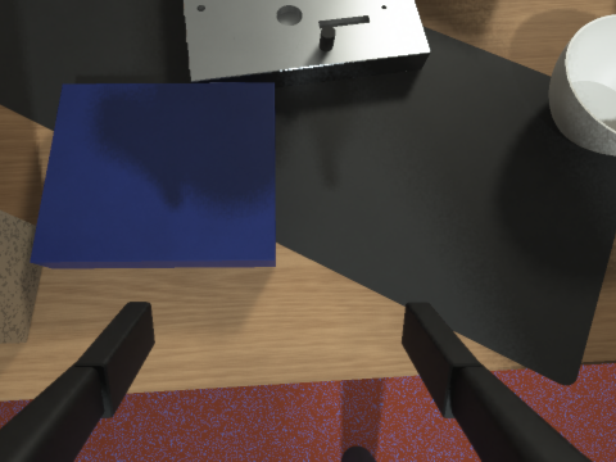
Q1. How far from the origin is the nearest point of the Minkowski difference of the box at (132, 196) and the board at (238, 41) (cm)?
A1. 0.5

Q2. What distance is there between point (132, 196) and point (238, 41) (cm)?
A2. 13.9

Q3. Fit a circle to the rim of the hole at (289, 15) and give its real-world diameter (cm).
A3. 2.0

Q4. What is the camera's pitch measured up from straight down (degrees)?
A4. 17

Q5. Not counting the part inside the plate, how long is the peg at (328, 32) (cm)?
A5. 1.3

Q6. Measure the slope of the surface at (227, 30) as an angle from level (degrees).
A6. 0

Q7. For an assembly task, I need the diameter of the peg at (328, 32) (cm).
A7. 1.1

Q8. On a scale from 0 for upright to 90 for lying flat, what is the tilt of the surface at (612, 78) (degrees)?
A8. 42

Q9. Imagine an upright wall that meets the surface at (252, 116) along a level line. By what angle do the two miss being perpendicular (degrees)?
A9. 0

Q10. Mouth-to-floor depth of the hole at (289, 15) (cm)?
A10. 0.6

